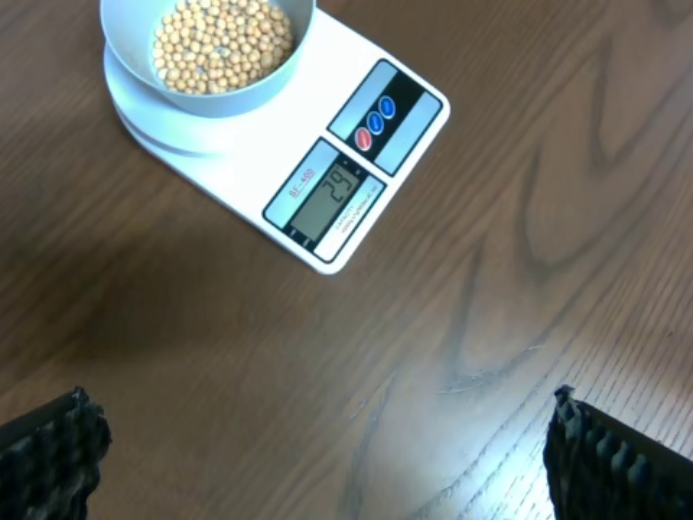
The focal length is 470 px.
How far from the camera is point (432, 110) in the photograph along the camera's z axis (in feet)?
1.07

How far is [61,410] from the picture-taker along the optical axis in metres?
0.08

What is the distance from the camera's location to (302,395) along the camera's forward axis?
0.972 feet

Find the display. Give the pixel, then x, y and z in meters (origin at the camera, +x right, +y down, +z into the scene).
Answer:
[327, 204], at (-0.013, -0.036, 0.305)

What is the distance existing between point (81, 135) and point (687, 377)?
1.462 feet

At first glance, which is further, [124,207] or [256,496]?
[124,207]

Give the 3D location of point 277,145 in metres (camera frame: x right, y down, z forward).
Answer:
(-0.045, -0.075, 0.305)

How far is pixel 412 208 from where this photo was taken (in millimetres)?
326

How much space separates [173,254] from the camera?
0.31 meters

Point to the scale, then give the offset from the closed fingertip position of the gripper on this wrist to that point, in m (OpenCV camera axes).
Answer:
[270,161], offset (-0.045, -0.098, 0.208)

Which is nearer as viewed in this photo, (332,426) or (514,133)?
(332,426)

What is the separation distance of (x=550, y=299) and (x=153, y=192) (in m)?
0.28

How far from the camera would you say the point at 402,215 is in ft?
1.07

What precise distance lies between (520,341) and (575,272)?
0.06 meters

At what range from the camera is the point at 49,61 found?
13.09 inches

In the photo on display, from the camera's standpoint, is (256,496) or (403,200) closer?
(256,496)

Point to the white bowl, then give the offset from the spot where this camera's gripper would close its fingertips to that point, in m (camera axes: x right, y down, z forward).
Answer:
[212, 107], offset (-0.072, -0.121, 0.171)

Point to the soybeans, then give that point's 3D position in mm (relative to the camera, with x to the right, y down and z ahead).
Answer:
[223,45], at (-76, -132, 285)

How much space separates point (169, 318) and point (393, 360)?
14.8 centimetres

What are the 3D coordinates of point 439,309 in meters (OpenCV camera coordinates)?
(0.061, 0.033, 0.314)

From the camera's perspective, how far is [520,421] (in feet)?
0.99
